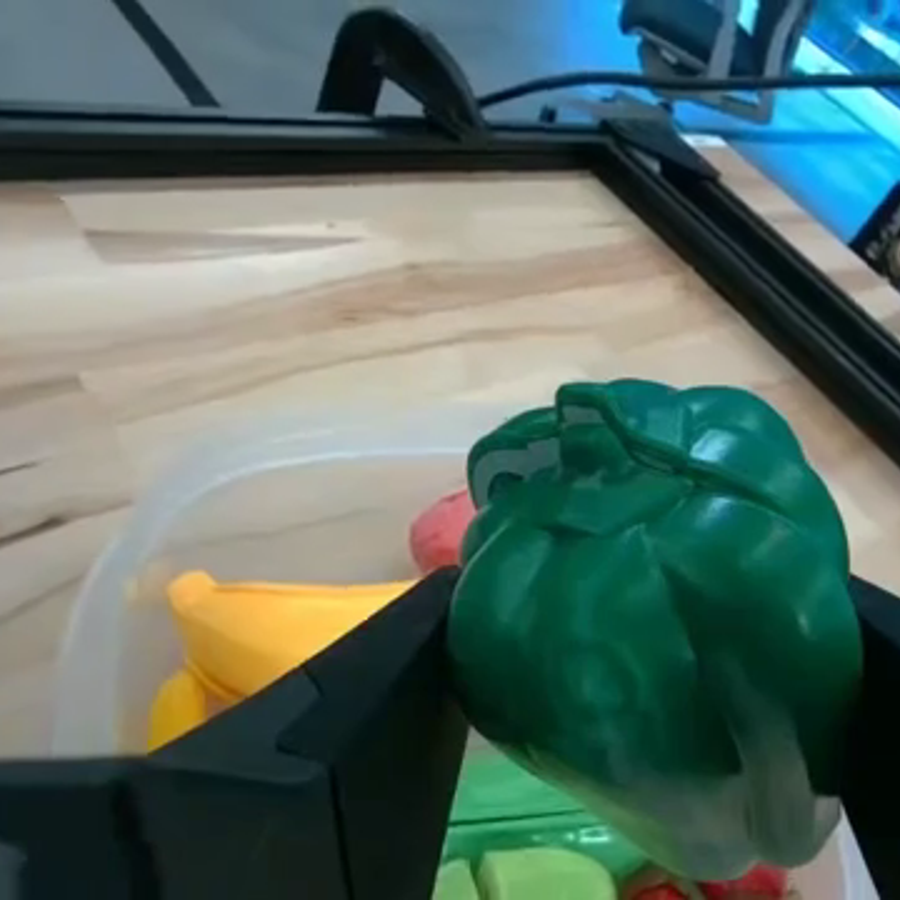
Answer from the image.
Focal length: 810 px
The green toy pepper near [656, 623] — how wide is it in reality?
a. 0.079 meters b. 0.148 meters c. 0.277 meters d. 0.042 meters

d.

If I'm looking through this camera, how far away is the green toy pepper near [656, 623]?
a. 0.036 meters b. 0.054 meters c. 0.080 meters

c.

